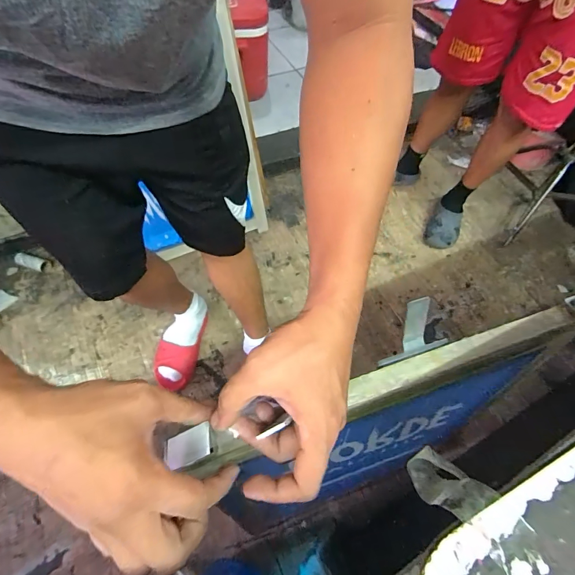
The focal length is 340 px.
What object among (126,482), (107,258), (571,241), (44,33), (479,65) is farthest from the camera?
(571,241)

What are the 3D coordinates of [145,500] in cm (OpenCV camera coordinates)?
(-8.3, 12.5, 20.0)

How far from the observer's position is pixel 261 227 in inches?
47.67

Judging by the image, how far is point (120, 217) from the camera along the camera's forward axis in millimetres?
536

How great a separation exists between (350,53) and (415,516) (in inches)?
34.64

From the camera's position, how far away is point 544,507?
168mm

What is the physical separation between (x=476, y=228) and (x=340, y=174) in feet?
4.53

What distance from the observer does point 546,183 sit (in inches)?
49.63

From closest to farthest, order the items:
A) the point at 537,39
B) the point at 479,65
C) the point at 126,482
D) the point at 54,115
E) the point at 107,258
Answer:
the point at 126,482 < the point at 54,115 < the point at 107,258 < the point at 537,39 < the point at 479,65

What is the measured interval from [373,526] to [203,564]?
0.39 meters

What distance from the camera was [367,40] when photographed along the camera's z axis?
24.0cm

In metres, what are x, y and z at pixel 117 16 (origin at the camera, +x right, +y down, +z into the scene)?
(-0.119, -0.190, 0.239)

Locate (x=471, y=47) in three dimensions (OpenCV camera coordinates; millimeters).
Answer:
(454, -590, 837)

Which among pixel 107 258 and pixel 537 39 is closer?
pixel 107 258

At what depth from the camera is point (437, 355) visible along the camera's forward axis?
357 mm

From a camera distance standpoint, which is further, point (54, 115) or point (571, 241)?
point (571, 241)

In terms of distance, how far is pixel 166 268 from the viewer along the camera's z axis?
0.81 metres

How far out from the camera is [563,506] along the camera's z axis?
168 millimetres

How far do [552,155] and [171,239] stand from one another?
148.2cm

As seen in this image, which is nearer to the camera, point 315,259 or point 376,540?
point 315,259

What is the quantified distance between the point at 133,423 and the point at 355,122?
0.857 feet

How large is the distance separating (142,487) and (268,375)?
9.7 centimetres

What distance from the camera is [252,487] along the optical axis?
0.781 ft
